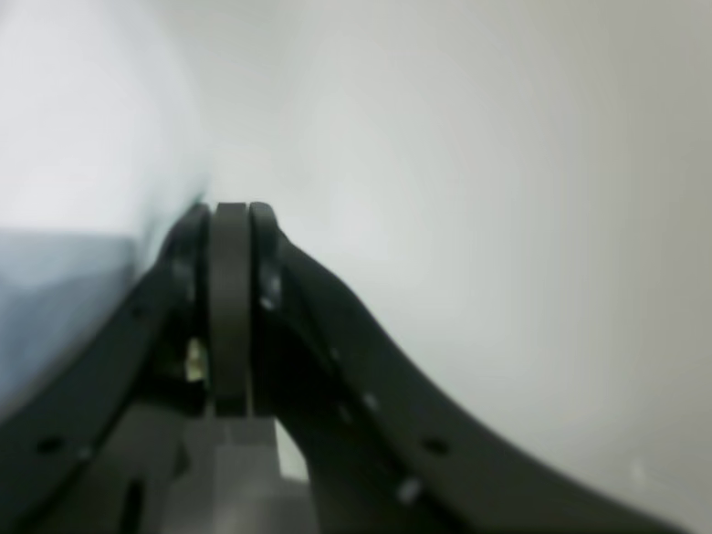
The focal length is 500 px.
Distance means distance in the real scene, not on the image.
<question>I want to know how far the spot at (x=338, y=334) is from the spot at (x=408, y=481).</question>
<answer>2.7 cm.</answer>
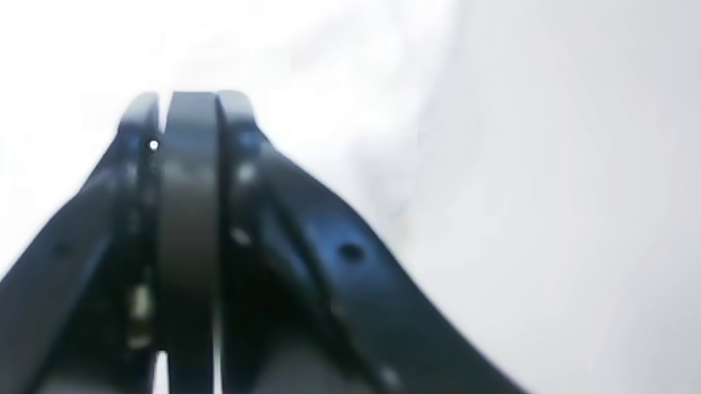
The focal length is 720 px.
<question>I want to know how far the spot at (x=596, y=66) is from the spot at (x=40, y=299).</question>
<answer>27.4 cm.</answer>
